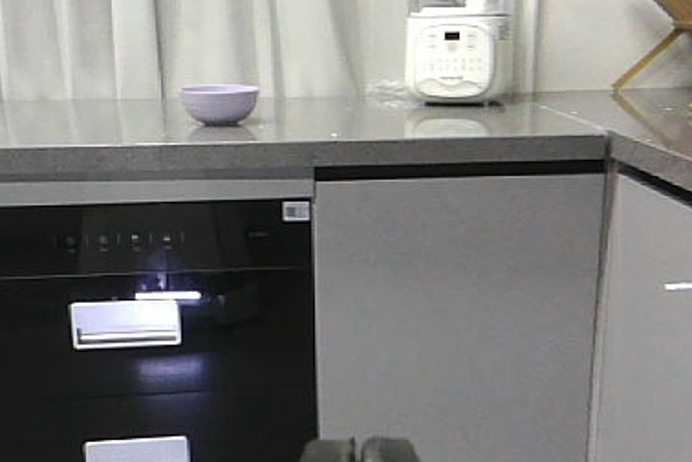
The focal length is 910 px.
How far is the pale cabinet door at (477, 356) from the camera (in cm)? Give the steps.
Real size ≈ 45.4 cm
Opposite edges: (318, 355), (592, 357)
Size in the image = √((592 − 318)² + (357 − 355)²) = 274 px
Depth = focal length × real size / size in the image = 910 × 45.4 / 274 = 150.8 cm
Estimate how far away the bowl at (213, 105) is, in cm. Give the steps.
Real size ≈ 11.4 cm
Opposite edges: (183, 105), (255, 105)
Size in the image = 255 − 183 = 72 px
Depth = focal length × real size / size in the image = 910 × 11.4 / 72 = 144.1 cm
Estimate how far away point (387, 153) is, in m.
1.358
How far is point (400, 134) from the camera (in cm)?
139.9
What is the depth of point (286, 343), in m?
1.458
